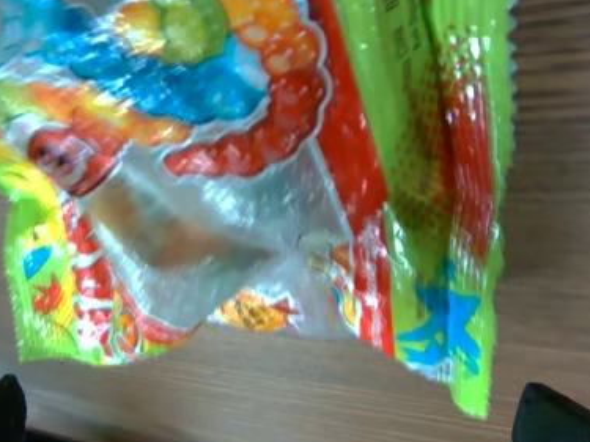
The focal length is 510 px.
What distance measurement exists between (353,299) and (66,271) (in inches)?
3.91

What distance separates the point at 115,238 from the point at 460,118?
7.3 centimetres

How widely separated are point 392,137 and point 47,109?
61 mm

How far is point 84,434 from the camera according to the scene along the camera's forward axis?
44.2 cm

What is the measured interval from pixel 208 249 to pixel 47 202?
0.08 metres

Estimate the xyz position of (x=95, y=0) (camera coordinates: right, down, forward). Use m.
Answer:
(-0.031, -0.034, 0.076)

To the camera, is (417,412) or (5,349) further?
(5,349)

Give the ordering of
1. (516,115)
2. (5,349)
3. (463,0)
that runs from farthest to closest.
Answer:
(5,349)
(516,115)
(463,0)

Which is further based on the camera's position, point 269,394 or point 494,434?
point 269,394

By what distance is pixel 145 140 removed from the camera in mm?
90

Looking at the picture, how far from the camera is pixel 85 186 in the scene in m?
0.10

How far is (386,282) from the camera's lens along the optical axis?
10.8 centimetres

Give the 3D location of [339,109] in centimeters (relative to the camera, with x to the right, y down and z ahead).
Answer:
(0.7, -1.8, 8.2)

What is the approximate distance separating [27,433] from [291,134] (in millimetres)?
569

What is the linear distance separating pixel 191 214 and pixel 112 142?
0.02m

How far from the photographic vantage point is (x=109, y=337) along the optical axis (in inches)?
6.43

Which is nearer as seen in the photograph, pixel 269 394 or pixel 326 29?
pixel 326 29

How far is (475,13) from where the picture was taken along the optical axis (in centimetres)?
7.1

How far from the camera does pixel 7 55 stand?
3.32 inches

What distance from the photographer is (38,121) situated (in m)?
0.09

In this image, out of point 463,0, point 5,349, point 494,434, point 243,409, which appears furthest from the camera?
point 5,349

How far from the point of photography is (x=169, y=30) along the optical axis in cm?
7.6

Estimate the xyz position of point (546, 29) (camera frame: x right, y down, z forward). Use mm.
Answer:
(42, -32, 88)
